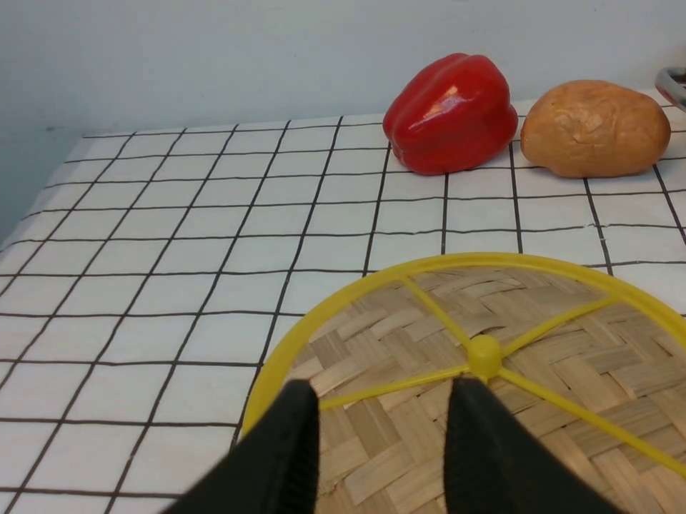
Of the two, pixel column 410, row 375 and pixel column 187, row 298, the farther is pixel column 187, row 298.
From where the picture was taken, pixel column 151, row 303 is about 0.391 meters away.
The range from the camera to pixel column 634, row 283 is 0.348 meters.
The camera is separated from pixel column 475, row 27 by 0.519 meters.
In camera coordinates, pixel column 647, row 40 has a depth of 0.515 meters.
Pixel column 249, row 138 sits 0.554 meters from the camera.
